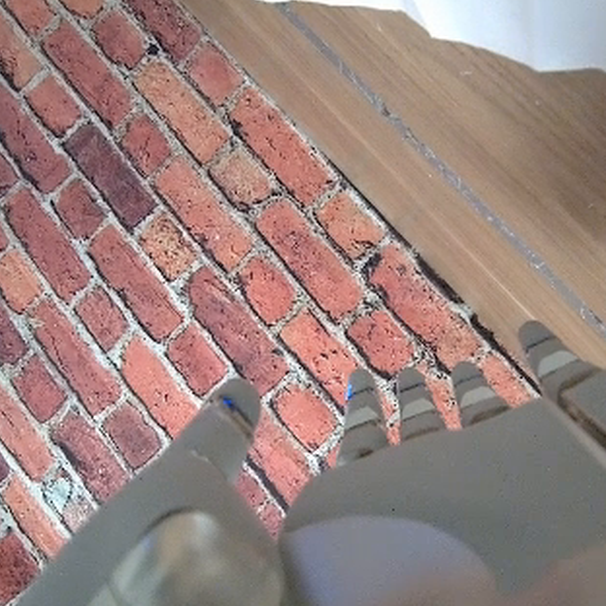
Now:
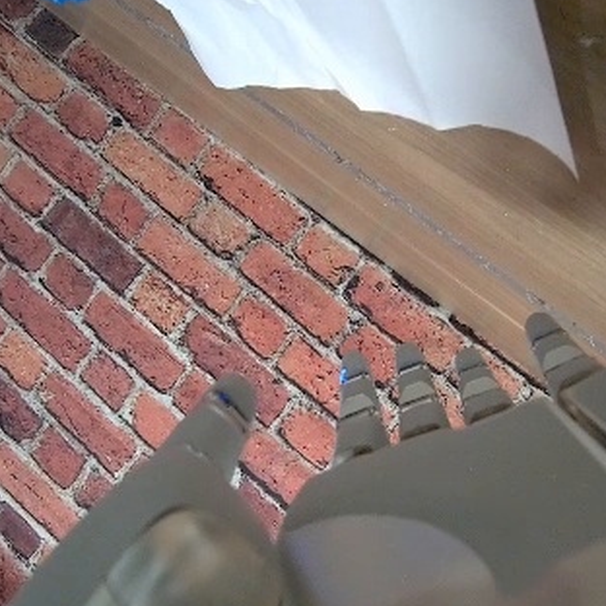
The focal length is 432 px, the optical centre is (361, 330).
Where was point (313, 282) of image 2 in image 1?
[331, 252]
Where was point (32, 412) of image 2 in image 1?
[18, 337]
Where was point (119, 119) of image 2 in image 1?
[156, 47]
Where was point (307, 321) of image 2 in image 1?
[318, 293]
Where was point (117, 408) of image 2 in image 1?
[107, 349]
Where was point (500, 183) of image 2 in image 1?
[594, 157]
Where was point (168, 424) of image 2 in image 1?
[157, 375]
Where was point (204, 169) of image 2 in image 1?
[234, 113]
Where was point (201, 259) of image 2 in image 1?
[216, 207]
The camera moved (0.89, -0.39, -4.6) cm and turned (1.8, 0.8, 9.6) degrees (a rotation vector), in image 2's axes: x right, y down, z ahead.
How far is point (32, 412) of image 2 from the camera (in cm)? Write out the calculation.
In image 1: (18, 337)
Lens distortion: small, but non-square pixels can throw off triangulation
Estimated depth ≈ 67.5 cm
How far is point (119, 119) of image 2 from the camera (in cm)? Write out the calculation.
In image 1: (156, 47)
Lens distortion: small, but non-square pixels can throw off triangulation
Estimated depth ≈ 68.9 cm
